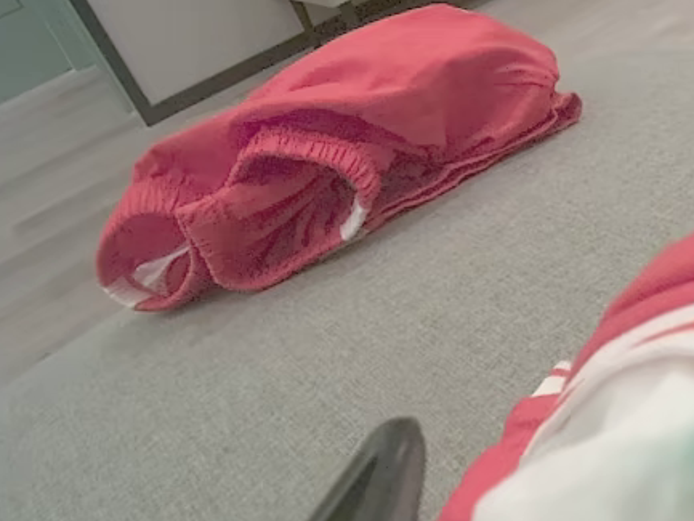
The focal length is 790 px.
Relative to the camera, point 15,53 sits at a depth of 310 cm.
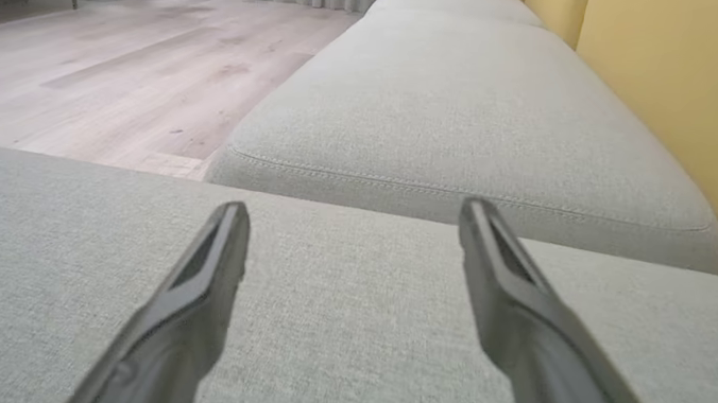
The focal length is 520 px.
Relative to the camera, point 81,145 sits at a depth of 127 cm.
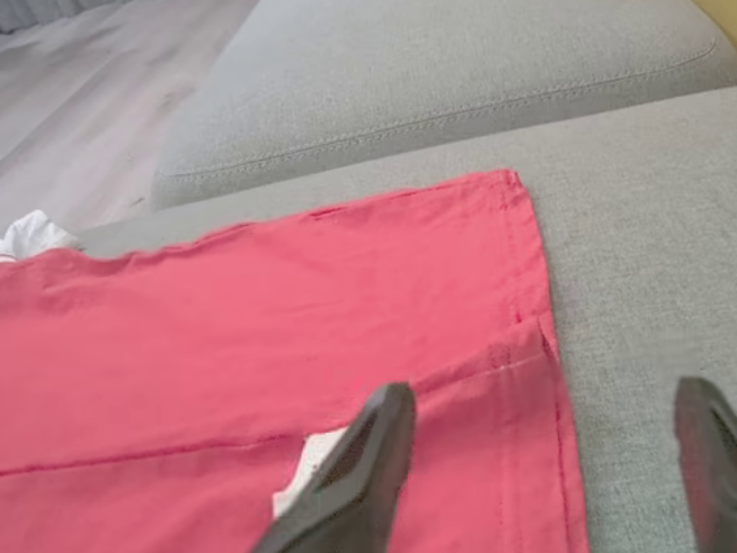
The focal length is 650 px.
Relative to the camera, point 404,360 sits at a depth of 23 cm.
